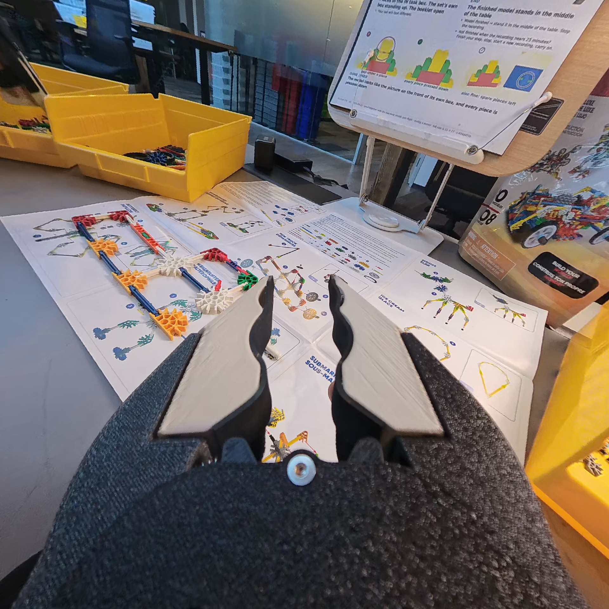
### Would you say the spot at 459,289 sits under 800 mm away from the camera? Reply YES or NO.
YES

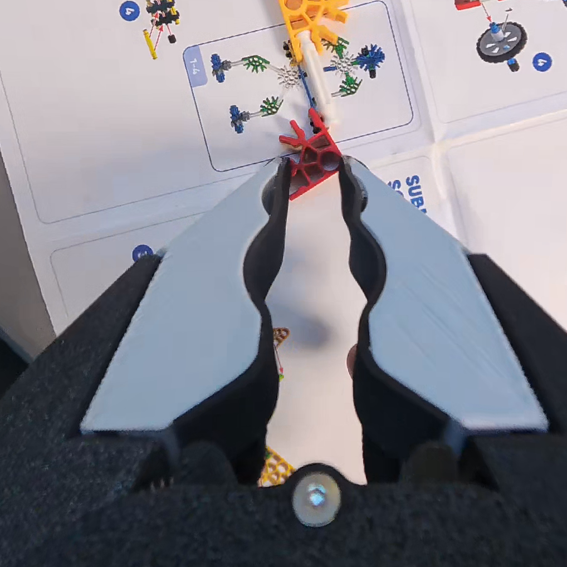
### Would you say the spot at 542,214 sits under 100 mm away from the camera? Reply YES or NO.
NO

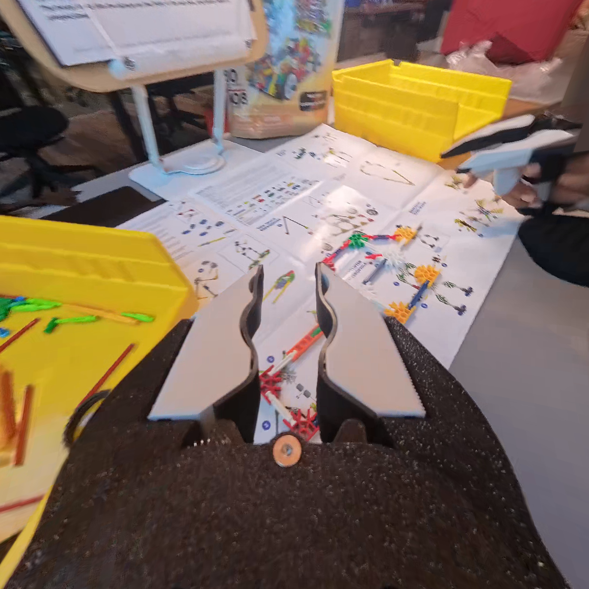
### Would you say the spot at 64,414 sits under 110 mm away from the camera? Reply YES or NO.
NO

